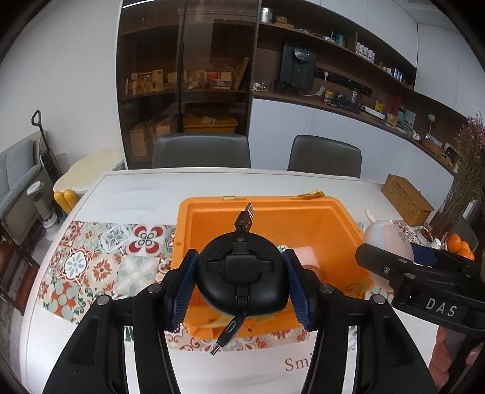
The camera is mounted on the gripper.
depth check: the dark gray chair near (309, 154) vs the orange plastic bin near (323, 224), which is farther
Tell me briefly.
The dark gray chair is more distant.
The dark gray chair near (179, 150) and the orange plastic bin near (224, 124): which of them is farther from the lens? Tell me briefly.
My answer is the orange plastic bin.
